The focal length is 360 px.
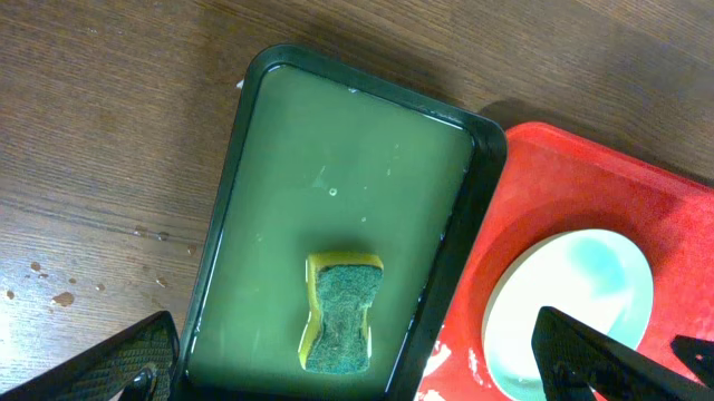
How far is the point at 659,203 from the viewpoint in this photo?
1.190ft

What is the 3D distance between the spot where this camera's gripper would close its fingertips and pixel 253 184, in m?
0.187

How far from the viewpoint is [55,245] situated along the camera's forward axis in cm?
24.5

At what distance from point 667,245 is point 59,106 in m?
0.550

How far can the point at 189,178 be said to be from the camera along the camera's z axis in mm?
256

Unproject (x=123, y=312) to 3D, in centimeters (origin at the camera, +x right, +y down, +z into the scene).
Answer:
(-17.3, 8.2, 26.5)

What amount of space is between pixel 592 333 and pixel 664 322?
451mm

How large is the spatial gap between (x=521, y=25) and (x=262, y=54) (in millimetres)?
209

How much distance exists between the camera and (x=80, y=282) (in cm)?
25.4

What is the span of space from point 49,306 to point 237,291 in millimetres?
127

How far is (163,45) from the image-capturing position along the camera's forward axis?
235 millimetres

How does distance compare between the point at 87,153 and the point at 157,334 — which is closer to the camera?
the point at 157,334

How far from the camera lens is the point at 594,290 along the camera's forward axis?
362 millimetres

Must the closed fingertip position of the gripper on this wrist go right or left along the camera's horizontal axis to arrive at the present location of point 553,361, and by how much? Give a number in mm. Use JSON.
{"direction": "right", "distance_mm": 48}

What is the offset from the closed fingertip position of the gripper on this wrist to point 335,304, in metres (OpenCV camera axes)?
(-0.016, 0.044, 0.176)

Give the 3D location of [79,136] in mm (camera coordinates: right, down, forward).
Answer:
(-182, -42, 235)

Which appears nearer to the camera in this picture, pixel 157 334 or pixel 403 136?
pixel 157 334

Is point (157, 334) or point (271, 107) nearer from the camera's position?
point (157, 334)

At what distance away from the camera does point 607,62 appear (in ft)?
1.043

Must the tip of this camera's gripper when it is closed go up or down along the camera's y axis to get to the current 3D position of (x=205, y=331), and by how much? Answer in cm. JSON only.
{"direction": "down", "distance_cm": 6.6}

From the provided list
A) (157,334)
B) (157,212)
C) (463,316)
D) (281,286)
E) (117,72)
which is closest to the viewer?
(157,334)

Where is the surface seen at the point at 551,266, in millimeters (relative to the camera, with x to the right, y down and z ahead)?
(184, 63, 343)

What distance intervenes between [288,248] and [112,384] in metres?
0.208

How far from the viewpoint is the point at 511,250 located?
13.09 inches

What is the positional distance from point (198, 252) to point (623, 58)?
1.302 ft

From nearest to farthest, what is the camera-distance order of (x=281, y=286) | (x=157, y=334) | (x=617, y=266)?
(x=157, y=334) < (x=281, y=286) < (x=617, y=266)

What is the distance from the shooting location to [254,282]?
27.7 centimetres
